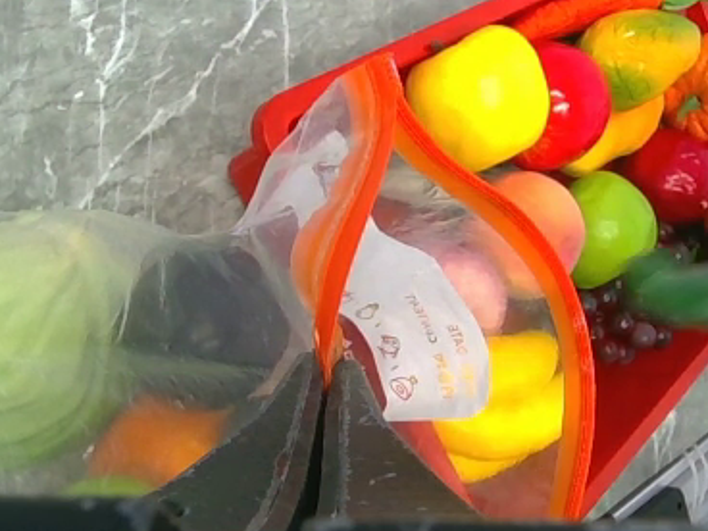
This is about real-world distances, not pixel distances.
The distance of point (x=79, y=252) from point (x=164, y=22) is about 7.0 inches.
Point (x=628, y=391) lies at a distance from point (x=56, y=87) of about 16.0 inches.
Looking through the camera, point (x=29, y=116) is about 14.3 inches away.
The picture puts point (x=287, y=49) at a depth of 17.8 inches.
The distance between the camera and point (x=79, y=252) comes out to 11.1 inches.
